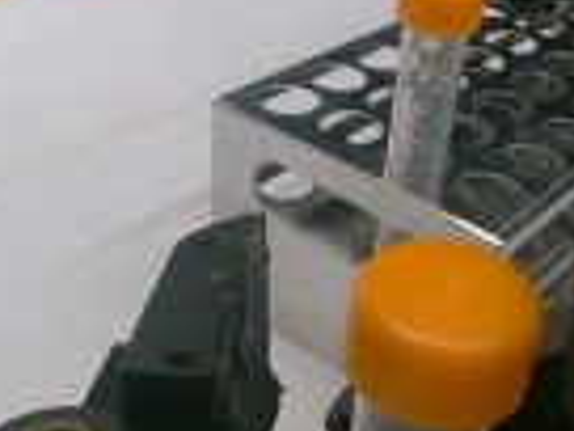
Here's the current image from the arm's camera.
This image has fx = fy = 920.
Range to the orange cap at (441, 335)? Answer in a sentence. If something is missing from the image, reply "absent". Seen from the camera, the orange cap at (441, 335) lies at a depth of 9.2 cm.
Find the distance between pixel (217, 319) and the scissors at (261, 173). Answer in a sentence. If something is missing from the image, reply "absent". absent
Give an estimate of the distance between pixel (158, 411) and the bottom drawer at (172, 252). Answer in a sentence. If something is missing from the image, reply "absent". absent
